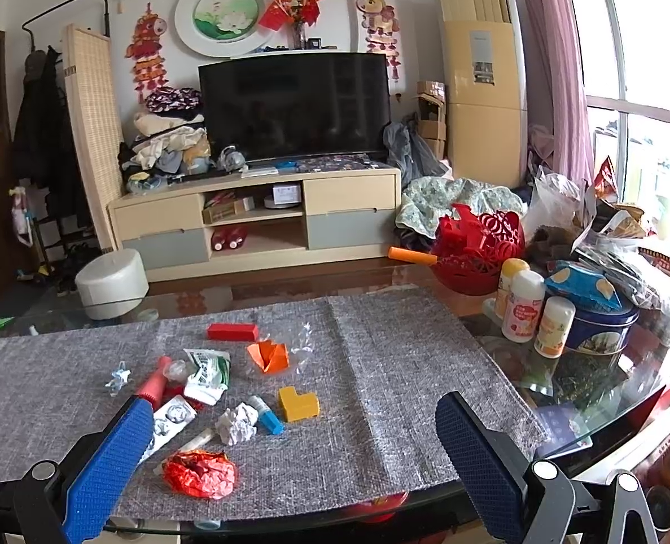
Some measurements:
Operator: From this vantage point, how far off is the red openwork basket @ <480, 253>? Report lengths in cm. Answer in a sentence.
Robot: From the lens, the red openwork basket @ <480, 253> is about 58 cm away.
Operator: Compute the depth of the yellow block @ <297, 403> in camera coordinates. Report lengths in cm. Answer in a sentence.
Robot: In camera coordinates, the yellow block @ <297, 403> has a depth of 37 cm.
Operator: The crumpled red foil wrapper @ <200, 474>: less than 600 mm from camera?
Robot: Yes.
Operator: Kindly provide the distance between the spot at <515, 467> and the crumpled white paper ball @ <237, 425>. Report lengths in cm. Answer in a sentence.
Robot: The direct distance between the spot at <515, 467> and the crumpled white paper ball @ <237, 425> works out to 32 cm.
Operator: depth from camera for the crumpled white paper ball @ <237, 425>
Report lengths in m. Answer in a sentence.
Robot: Measured from the camera, the crumpled white paper ball @ <237, 425> is 0.33 m away.
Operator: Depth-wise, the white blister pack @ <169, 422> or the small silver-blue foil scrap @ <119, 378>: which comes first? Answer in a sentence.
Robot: The white blister pack @ <169, 422> and the small silver-blue foil scrap @ <119, 378> differ in depth, and the closer of them is the white blister pack.
